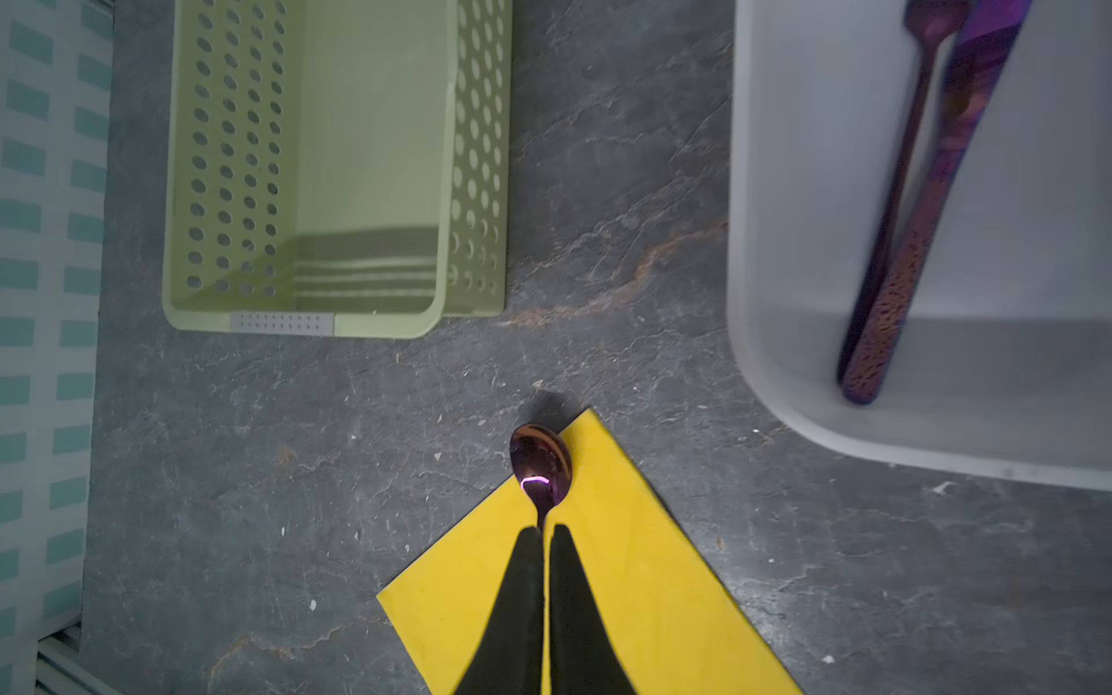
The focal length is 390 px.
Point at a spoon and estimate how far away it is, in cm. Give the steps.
Pixel: (538, 452)
Edges: (524, 425), (559, 503)
Apparent size = sqrt((559 - 524)^2 + (503 - 425)^2) = 85 px
True size: about 4.9 cm
Distance from the camera = focal length * true size / apparent size = 390 * 4.9 / 85 = 22.5 cm
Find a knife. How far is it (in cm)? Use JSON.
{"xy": [986, 39], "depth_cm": 17.0}
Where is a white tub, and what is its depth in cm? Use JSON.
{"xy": [994, 401], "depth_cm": 17.1}
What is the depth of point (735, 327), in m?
0.149
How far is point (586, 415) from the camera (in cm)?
23.3
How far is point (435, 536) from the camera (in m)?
0.270
